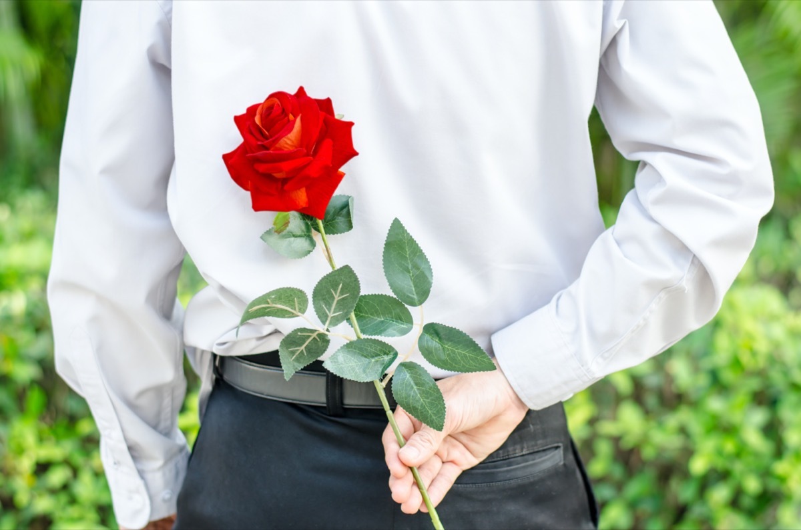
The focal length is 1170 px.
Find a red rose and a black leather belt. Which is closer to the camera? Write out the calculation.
Red rose: pixel (290, 154), depth ≈ 94.7 cm
Black leather belt: pixel (299, 385), depth ≈ 113.1 cm
Compare the depths: 94.7 < 113.1
Answer: red rose
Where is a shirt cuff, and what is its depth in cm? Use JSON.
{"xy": [539, 361], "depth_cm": 108.3}
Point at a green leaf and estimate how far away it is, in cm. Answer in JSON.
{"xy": [406, 267], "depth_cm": 96.3}
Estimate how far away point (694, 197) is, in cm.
102.5
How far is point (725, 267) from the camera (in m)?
1.042
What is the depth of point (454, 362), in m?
0.954
